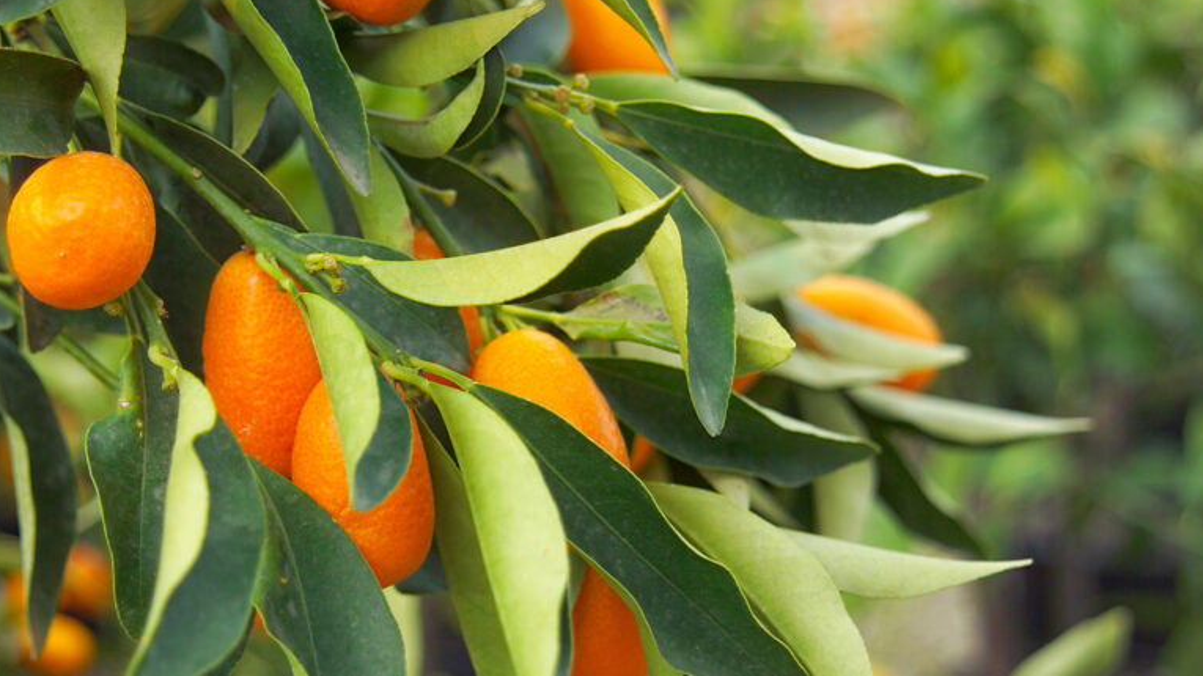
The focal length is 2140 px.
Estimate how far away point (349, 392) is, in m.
0.32
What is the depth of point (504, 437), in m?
0.33
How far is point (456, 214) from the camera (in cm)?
39.0
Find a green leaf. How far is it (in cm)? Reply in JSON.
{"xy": [787, 164], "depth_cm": 38.0}
